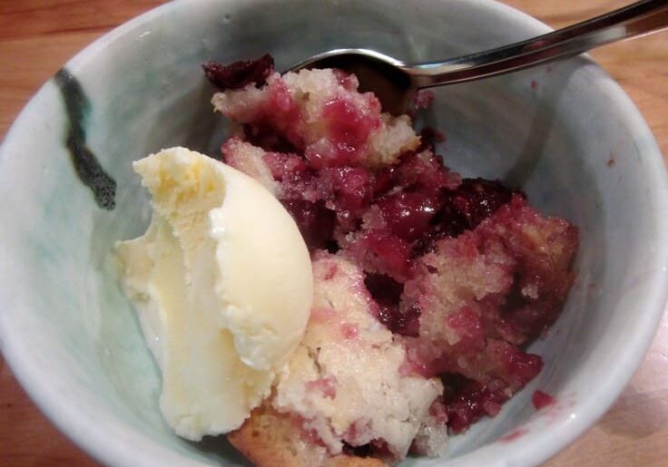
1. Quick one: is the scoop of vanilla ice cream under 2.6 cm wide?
Nope
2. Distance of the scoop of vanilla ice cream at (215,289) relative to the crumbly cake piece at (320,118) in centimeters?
5.7 cm
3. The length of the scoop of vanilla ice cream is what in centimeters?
5.7 cm
